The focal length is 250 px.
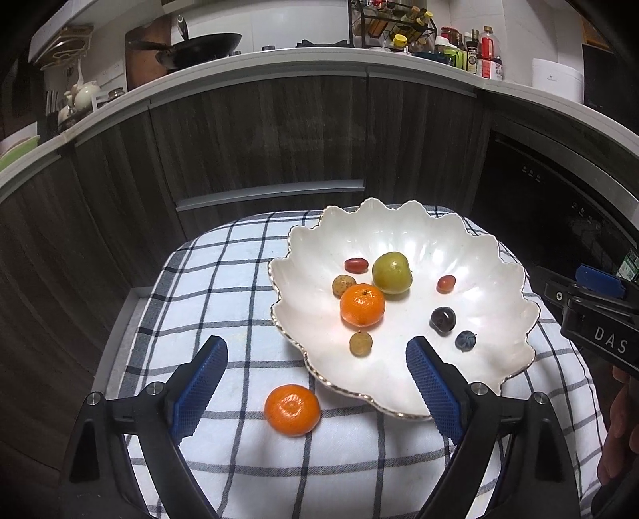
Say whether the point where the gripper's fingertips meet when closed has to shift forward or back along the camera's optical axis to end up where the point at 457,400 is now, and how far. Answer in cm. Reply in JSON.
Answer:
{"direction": "back", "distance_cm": 6.9}

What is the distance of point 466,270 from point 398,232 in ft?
0.355

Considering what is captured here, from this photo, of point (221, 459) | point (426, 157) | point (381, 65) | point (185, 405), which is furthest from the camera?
point (426, 157)

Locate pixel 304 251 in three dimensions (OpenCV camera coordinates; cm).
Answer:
(-1.4, -2.4, 28.3)

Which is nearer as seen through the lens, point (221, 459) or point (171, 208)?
point (221, 459)

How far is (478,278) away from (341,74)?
55.5 cm

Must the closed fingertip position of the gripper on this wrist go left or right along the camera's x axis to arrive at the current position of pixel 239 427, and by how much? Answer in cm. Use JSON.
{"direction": "left", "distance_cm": 6.8}

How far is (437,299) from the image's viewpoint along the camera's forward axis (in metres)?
0.270

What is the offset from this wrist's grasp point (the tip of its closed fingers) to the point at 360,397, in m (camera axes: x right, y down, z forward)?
(0.029, 0.049, 0.015)

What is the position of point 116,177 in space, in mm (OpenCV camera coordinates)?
(-636, -300, 542)

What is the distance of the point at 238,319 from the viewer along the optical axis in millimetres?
266

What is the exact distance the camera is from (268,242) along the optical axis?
0.371 meters

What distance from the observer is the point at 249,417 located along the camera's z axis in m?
0.183

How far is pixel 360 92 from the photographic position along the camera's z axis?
0.498 metres

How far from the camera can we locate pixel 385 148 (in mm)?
612

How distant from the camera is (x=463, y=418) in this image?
56 mm

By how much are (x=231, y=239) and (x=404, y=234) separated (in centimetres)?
26.7

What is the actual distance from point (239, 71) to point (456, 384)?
0.680 m

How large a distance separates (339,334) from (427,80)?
686 mm

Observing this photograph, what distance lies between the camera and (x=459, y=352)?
21.4 centimetres

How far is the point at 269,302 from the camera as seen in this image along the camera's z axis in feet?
0.931

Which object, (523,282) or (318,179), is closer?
(523,282)

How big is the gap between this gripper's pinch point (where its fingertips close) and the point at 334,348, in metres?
0.106

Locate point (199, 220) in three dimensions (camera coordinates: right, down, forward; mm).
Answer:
(-371, -161, 701)

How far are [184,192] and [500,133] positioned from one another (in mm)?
960

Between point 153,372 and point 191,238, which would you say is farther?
point 191,238

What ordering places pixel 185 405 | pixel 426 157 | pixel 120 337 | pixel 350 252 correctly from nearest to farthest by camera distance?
pixel 185 405 → pixel 350 252 → pixel 426 157 → pixel 120 337
